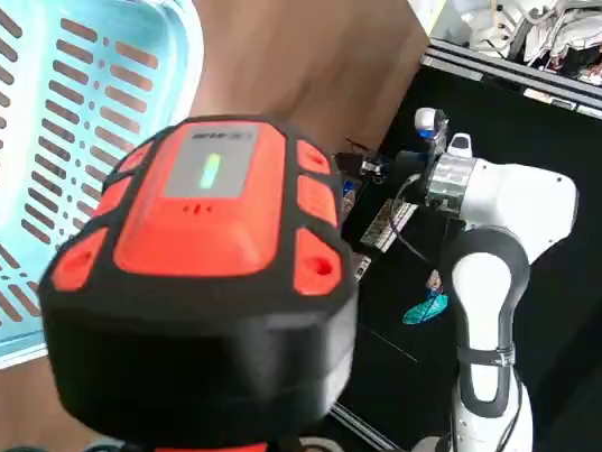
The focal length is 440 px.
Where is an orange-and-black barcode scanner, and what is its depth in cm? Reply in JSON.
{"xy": [198, 302], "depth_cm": 7.2}
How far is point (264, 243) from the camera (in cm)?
8.2
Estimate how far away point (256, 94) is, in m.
0.727
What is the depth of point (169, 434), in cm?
7.6
